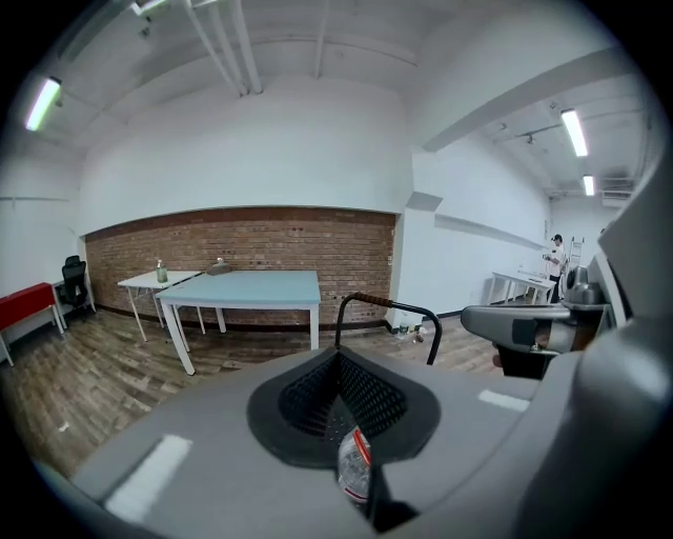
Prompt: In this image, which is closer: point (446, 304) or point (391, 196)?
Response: Point (391, 196).

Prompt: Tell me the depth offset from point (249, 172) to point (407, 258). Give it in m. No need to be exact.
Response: 0.3 metres.

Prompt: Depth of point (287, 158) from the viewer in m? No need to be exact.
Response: 1.3 metres.

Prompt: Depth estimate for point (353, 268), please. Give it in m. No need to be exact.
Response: 1.7 metres.

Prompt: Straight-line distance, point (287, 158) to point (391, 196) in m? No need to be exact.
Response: 1.1 metres.

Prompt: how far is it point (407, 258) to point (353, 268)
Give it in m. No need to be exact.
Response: 0.6 metres.

